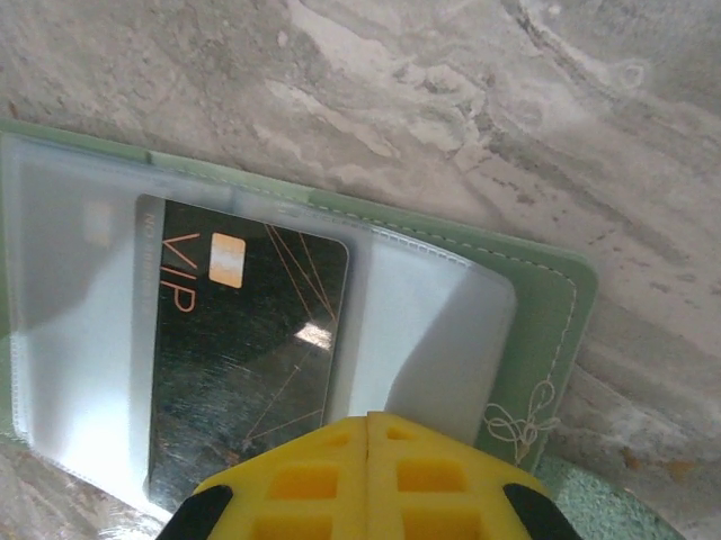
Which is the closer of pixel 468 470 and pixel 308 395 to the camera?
pixel 468 470

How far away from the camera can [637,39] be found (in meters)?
0.07

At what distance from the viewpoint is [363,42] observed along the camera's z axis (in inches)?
3.44

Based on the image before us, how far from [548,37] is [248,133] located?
0.06 meters

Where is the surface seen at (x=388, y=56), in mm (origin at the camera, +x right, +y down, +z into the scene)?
(5, -42, 86)

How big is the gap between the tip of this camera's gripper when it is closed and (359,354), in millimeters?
17

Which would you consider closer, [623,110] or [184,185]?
[623,110]

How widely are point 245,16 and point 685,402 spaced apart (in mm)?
117

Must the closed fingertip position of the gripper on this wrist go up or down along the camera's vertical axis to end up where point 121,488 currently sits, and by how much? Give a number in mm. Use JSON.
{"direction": "down", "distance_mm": 33}

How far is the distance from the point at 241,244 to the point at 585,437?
83 mm

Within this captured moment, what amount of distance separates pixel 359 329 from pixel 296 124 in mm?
46

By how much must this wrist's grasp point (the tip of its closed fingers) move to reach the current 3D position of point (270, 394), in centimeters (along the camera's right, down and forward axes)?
(-2.3, -0.6, 1.2)

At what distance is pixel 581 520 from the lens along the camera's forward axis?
89 millimetres

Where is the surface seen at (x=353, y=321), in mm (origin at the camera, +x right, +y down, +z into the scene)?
(-2, 11, 94)

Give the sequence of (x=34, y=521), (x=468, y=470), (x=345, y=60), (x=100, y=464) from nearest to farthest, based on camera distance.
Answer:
(x=468, y=470) < (x=345, y=60) < (x=100, y=464) < (x=34, y=521)

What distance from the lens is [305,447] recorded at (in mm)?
76

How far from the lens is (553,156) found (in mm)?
79

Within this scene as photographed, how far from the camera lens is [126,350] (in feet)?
0.40

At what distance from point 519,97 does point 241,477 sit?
8.0 centimetres

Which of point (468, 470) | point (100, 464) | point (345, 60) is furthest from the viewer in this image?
point (100, 464)

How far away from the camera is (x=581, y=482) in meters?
0.09

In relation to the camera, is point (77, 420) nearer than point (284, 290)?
No

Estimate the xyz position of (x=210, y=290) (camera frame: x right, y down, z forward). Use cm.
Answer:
(-3.7, 0.5, 10.6)

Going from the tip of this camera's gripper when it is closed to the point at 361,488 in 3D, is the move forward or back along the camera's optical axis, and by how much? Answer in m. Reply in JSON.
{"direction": "back", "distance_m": 0.030}

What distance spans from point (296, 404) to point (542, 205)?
0.226 feet

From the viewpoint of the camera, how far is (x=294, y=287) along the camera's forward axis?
0.319 feet

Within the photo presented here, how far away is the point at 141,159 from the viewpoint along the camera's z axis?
0.11 m
